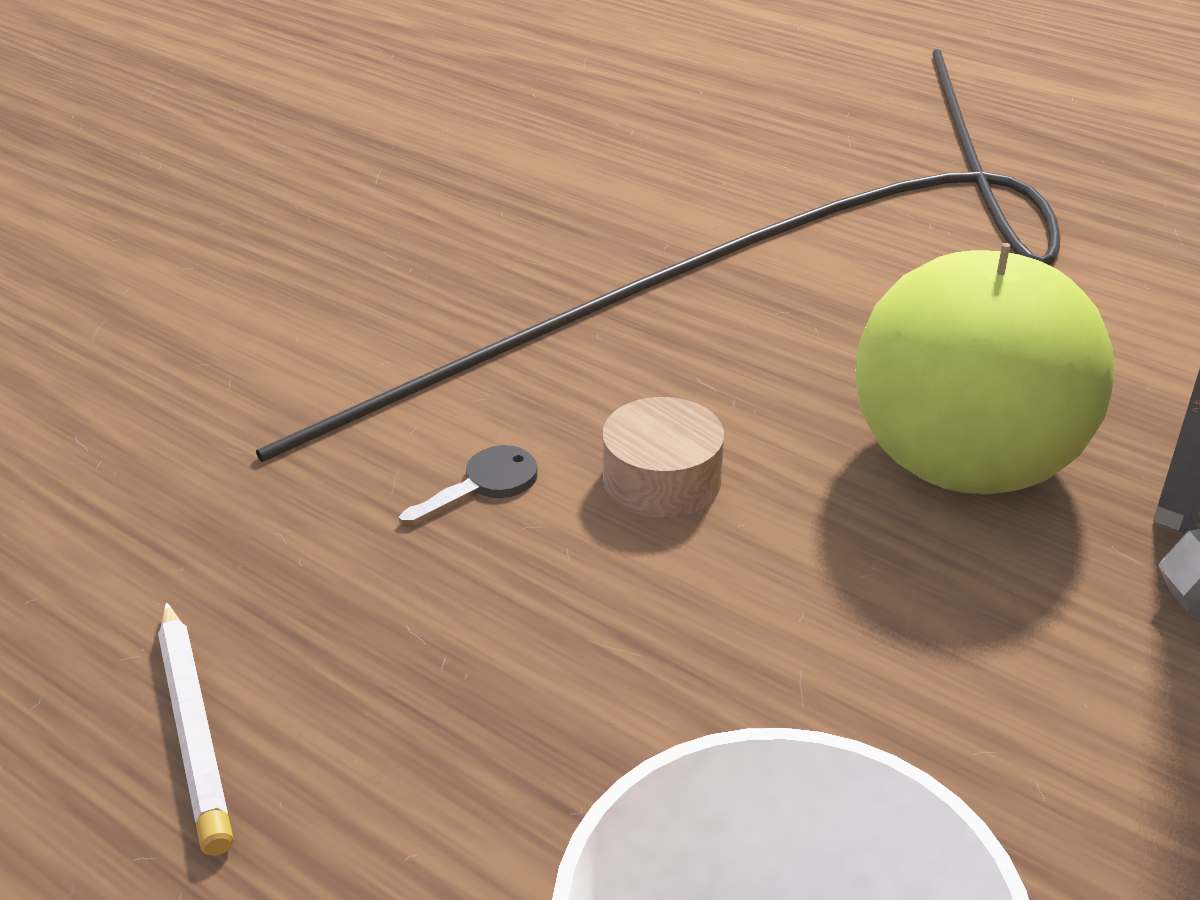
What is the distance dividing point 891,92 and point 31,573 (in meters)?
0.488

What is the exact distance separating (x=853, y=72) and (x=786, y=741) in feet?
1.760

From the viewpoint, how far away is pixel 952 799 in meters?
0.283

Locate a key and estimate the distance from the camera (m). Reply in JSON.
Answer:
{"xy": [483, 478], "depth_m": 0.486}

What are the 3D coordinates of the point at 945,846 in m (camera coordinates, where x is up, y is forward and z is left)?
(-0.079, 0.286, -0.069)

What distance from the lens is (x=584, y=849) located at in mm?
276

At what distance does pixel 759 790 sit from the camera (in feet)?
0.992

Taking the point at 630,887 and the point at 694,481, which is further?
the point at 694,481

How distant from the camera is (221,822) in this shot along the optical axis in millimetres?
370

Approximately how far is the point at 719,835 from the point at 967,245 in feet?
1.228

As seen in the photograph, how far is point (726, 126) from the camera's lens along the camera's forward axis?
0.706m

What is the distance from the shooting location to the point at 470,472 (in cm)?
48.8

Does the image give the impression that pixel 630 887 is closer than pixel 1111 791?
Yes

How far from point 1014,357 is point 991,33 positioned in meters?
0.426

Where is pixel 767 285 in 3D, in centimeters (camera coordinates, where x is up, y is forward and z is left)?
(6.8, 58.9, -6.9)

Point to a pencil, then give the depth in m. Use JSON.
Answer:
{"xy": [194, 737], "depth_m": 0.392}

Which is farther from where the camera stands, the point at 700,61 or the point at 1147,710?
the point at 700,61

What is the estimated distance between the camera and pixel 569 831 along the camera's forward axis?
14.80 inches

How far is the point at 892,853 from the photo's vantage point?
29.8 cm
